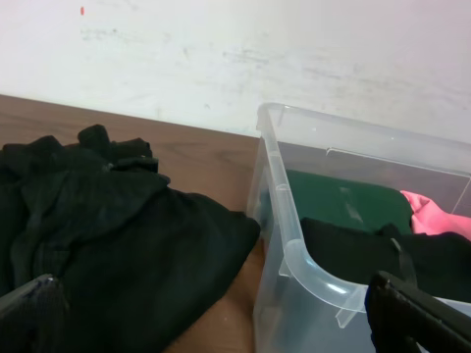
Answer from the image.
### Would the gripper have to move left or right to meet the container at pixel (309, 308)?
Should be right.

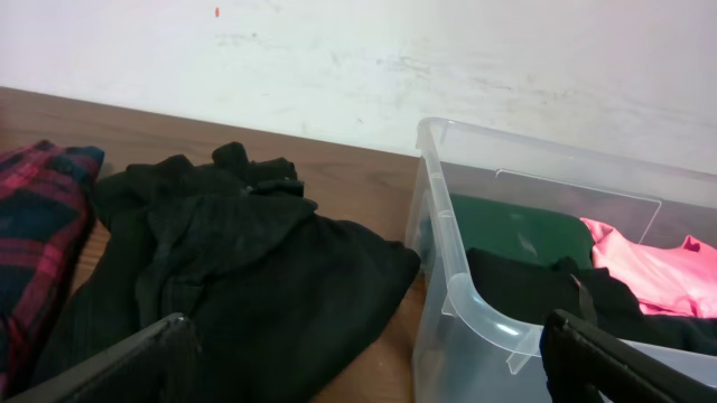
### Would the gripper have to move left or right to meet the plaid shirt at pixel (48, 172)?
Should be left.

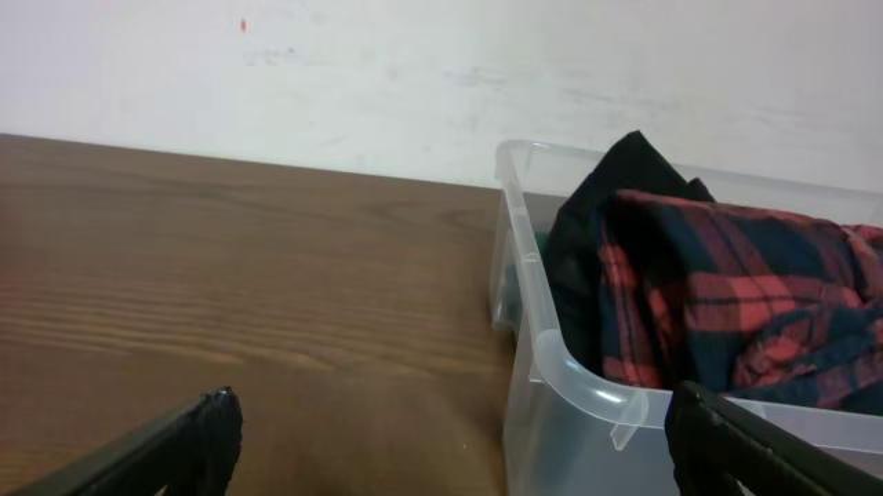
### Would the gripper have to move left or right to meet the container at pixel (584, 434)?
Should be right.

